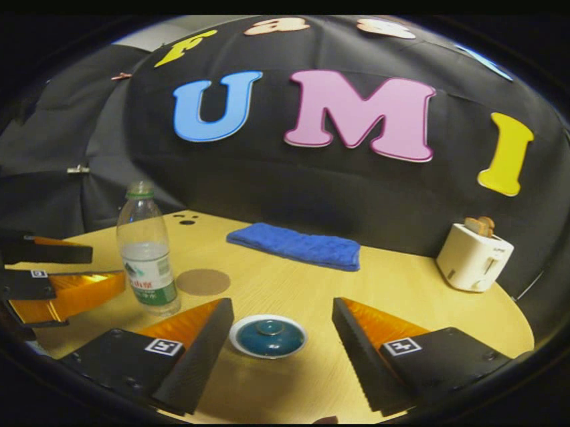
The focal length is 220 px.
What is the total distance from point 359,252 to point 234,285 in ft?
1.243

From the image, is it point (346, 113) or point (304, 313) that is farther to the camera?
point (346, 113)

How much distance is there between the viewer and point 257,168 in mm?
647

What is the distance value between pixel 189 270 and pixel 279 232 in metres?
0.320

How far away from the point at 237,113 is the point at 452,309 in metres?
0.825

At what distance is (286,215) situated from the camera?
678mm

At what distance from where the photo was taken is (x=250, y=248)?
0.553m

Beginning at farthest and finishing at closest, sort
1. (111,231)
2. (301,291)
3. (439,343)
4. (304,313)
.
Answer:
(111,231), (301,291), (304,313), (439,343)

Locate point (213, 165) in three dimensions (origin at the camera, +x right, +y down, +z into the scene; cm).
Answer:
(-24.5, -19.2, 69.5)

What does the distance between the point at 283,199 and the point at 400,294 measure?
449 mm

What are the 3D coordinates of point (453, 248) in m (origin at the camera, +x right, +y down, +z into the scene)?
(0.464, 0.100, 0.447)

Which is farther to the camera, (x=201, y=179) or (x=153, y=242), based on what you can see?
(x=201, y=179)

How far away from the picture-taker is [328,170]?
1.881ft

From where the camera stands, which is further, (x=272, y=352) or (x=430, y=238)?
(x=430, y=238)

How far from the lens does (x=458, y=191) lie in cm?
45.4

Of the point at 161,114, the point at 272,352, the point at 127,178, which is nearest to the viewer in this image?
the point at 272,352

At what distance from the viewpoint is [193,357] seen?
0.213 feet

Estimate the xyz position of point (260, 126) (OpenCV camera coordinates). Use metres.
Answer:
(-0.073, -0.299, 0.594)

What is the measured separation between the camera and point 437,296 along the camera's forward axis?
0.352 m

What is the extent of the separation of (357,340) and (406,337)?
1.03 inches

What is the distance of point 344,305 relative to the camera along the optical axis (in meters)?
0.130

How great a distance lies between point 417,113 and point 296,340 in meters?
0.623

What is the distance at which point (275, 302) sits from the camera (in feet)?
1.083
